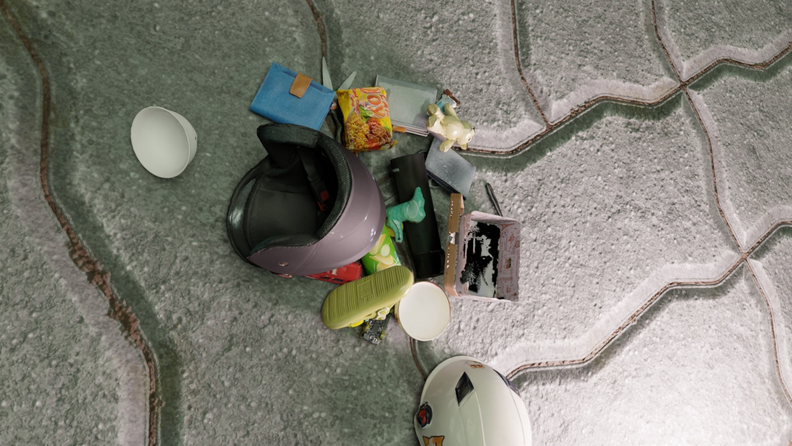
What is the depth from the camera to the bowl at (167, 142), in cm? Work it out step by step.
Opposite edges: (163, 108), (163, 178)
Real size parallel to the image plane ≈ 11.9 cm
Size in pixels = 178 - 108 = 70 px
Focal length ≈ 570 px
Distance from the camera = focal length * real size / size in pixels = 570 * 11.9 / 70 = 96.9 cm
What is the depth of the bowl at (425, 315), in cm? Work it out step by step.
Opposite edges: (422, 281), (422, 341)
Real size parallel to the image plane ≈ 11.6 cm
Size in pixels = 341 - 281 = 60 px
Distance from the camera = focal length * real size / size in pixels = 570 * 11.6 / 60 = 110.2 cm
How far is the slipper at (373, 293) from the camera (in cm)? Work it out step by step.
Opposite edges: (321, 314), (413, 281)
Real size parallel to the image plane ≈ 17.8 cm
Size in pixels = sqrt((413 - 321)^2 + (314 - 281)^2) = 98 px
Distance from the camera = focal length * real size / size in pixels = 570 * 17.8 / 98 = 103.5 cm
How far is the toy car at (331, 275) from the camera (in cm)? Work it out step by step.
Opposite edges: (308, 277), (359, 263)
Real size parallel to the image plane ≈ 9.9 cm
Size in pixels = sqrt((359 - 308)^2 + (277 - 263)^2) = 53 px
Distance from the camera = focal length * real size / size in pixels = 570 * 9.9 / 53 = 106.5 cm
